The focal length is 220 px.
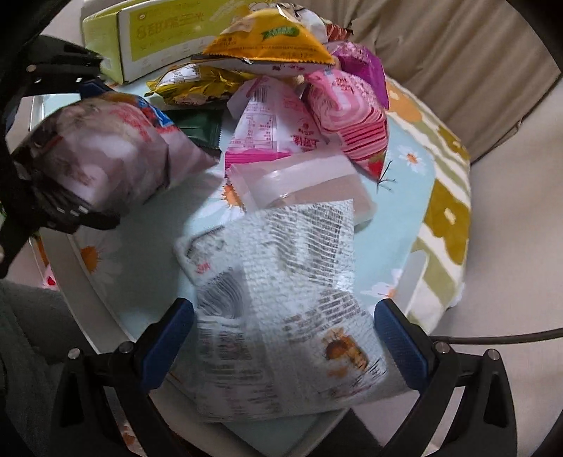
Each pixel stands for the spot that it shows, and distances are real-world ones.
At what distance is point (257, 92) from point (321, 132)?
0.210 ft

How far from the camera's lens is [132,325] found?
0.339ft

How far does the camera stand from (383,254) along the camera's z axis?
0.160 m

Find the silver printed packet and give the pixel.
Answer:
(282,316)

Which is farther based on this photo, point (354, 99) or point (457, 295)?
point (457, 295)

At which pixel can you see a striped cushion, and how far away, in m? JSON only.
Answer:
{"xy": [443, 197], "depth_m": 0.487}

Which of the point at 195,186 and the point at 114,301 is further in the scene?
the point at 195,186

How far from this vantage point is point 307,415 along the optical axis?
97 mm

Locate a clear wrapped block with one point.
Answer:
(303, 183)

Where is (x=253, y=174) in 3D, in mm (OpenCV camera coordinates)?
(-19, -44, 140)

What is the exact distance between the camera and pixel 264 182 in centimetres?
13.4

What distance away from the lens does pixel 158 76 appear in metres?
0.198

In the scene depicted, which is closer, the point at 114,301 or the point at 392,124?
the point at 114,301

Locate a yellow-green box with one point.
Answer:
(169,39)

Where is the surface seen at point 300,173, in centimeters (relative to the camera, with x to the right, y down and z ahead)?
(1.3, -4.5, 14.2)

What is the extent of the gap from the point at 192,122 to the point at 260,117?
0.068 meters

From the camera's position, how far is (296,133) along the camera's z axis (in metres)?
0.161

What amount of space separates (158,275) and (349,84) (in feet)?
0.680

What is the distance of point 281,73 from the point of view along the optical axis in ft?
0.426

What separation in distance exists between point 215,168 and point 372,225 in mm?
138

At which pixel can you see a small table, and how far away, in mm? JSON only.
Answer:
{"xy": [405, 218], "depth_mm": 185}

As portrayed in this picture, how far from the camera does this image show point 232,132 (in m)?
0.178
